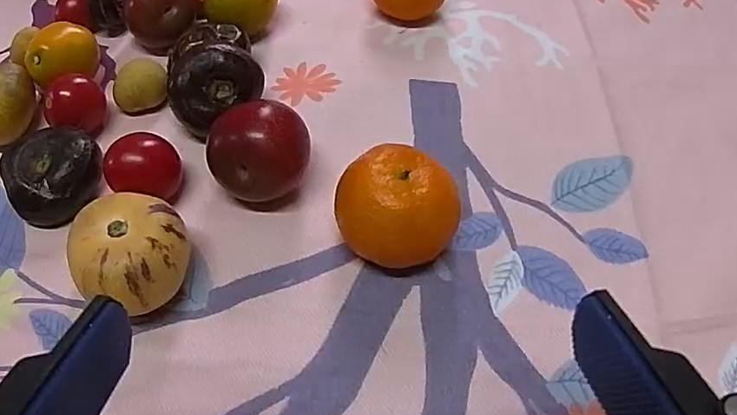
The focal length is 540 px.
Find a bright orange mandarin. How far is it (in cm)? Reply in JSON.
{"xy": [398, 205], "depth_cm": 17.4}
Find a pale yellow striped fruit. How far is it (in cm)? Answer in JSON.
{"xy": [128, 241], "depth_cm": 16.3}
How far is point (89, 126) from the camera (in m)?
0.229
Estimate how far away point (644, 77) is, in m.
0.254
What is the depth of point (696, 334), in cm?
16.1
